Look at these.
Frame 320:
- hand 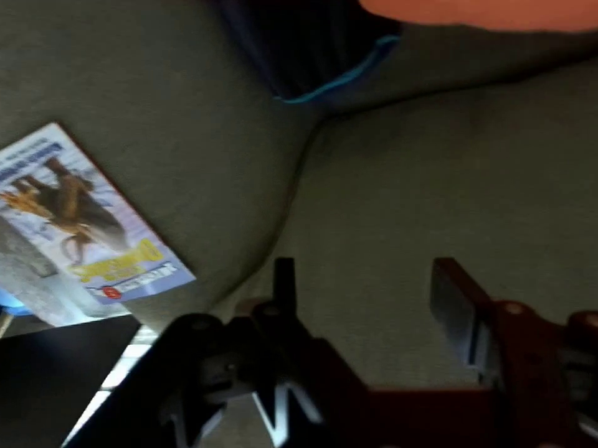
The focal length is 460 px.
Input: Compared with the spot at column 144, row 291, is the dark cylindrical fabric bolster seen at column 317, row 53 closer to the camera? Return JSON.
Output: {"result": true}
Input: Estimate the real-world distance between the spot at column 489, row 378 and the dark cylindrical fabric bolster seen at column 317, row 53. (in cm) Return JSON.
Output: {"result_cm": 37.6}
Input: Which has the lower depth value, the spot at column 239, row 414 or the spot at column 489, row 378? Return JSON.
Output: {"result": "spot at column 489, row 378"}
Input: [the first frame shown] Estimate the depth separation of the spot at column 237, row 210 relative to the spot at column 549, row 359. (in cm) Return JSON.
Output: {"result_cm": 43.6}
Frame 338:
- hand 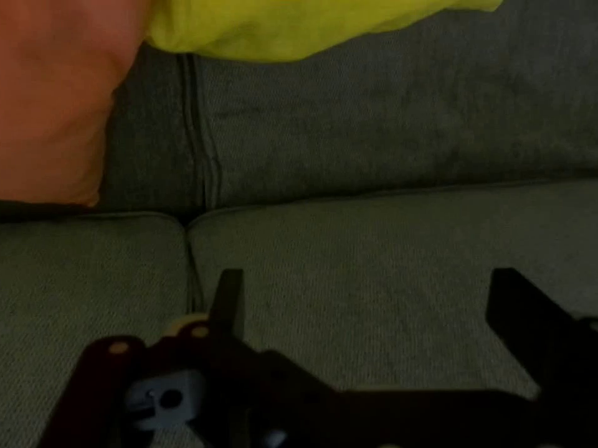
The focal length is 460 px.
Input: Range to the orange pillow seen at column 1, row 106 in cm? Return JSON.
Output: {"result_cm": 28.5}
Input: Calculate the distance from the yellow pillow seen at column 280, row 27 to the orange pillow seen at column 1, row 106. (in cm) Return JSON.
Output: {"result_cm": 19.0}
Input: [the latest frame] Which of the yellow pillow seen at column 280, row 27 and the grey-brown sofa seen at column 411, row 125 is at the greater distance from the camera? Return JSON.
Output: {"result": "grey-brown sofa"}
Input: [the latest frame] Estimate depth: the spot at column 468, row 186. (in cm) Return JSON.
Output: {"result_cm": 54.0}
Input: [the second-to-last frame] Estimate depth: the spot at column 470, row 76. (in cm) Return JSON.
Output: {"result_cm": 54.4}
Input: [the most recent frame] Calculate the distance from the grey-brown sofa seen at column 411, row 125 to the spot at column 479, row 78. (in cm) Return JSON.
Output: {"result_cm": 8.8}
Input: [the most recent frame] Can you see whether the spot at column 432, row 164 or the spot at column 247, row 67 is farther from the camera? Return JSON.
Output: {"result": "spot at column 432, row 164"}
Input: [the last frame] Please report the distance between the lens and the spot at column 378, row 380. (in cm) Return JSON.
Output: {"result_cm": 32.4}
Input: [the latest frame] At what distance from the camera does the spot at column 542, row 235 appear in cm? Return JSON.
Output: {"result_cm": 46.7}
